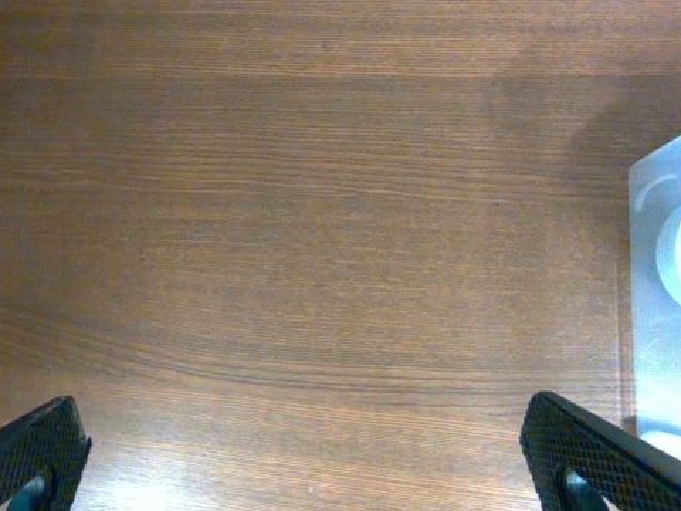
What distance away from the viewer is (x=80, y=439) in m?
0.093

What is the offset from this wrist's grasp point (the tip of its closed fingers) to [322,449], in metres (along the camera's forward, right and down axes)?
(0.286, -0.008, 0.127)

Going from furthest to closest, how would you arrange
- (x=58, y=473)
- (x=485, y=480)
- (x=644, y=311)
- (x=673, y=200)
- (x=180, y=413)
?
1. (x=180, y=413)
2. (x=485, y=480)
3. (x=644, y=311)
4. (x=673, y=200)
5. (x=58, y=473)

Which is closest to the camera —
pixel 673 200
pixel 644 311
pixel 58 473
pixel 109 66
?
pixel 58 473

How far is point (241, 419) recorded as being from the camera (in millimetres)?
388

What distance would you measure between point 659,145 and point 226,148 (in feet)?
1.151

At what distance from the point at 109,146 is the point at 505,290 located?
1.222 ft

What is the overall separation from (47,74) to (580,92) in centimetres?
48.2

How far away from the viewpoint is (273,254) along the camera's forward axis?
1.297 feet

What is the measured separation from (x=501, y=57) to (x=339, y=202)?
0.178m

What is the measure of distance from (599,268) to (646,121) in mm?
122

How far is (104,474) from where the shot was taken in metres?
0.396

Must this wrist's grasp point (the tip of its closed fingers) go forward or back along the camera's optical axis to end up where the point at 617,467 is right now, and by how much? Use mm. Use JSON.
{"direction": "back", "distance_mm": 23}

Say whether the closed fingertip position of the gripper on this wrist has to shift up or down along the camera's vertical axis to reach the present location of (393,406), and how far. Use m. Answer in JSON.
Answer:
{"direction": "down", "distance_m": 0.089}

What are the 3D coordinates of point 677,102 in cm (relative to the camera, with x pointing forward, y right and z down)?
(37.3, 26.1, -11.8)

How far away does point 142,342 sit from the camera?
401 millimetres

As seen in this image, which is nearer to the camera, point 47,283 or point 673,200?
point 673,200

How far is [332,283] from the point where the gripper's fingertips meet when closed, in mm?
294

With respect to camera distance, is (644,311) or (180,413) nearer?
(644,311)

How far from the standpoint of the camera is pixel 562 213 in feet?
1.232

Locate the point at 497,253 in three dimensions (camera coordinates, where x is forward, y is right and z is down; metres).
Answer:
(0.378, 0.125, -0.002)

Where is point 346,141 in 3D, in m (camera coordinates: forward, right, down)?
(0.396, 0.005, -0.098)

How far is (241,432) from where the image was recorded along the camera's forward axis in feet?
1.272

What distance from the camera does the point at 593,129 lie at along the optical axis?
377 millimetres

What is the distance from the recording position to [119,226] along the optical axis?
41.0 centimetres

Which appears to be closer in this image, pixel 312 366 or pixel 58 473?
pixel 58 473

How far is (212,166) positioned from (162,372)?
0.188 m
